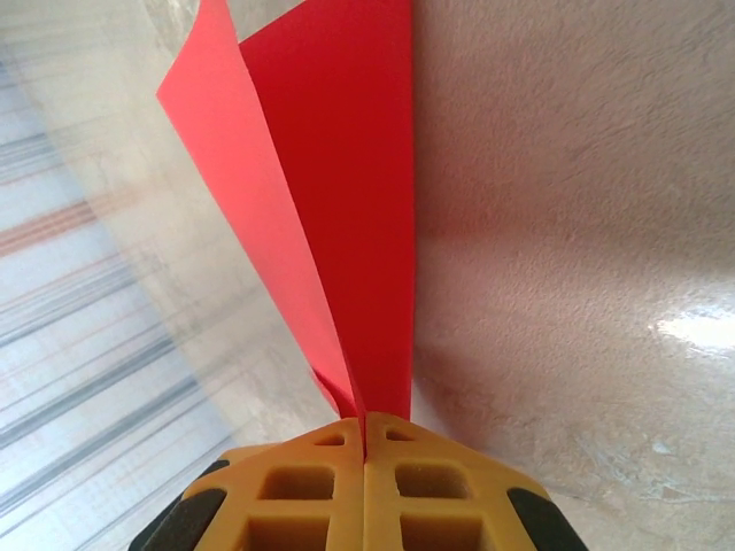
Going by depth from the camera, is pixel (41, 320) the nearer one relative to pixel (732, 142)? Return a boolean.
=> false
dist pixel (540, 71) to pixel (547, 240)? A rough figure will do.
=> 4 centimetres
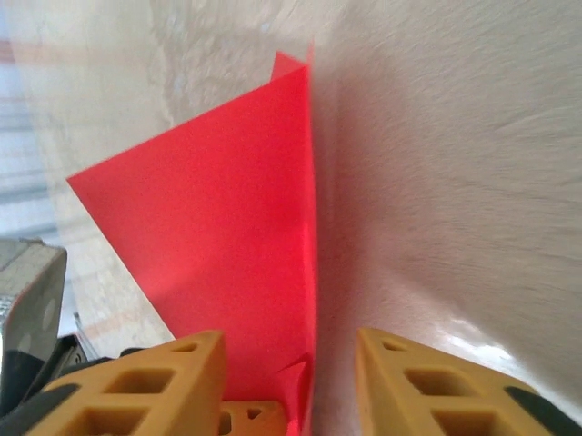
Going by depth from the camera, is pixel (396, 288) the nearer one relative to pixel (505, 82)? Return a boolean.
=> false
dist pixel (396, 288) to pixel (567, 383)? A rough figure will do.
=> 5 centimetres
